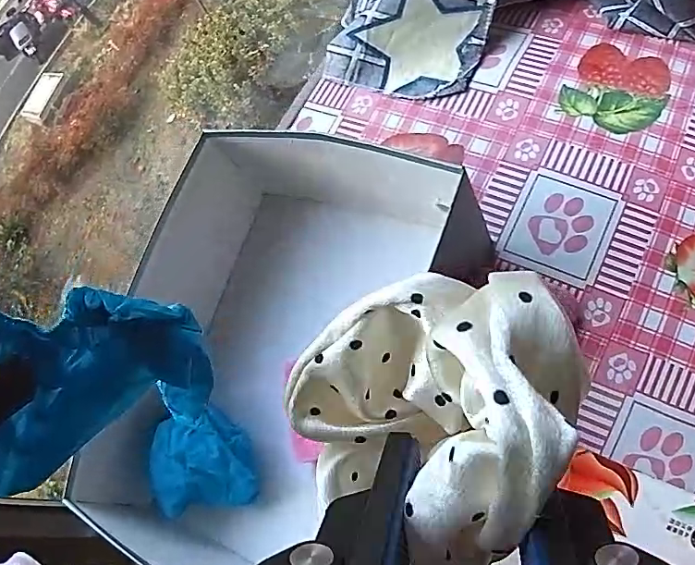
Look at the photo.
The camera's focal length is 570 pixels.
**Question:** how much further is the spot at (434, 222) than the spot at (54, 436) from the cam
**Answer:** 0.182 m

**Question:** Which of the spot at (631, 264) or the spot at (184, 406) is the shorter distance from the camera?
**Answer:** The spot at (184, 406)

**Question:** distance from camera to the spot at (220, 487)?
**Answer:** 0.367 m

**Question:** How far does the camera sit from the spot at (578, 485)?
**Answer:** 0.253 m

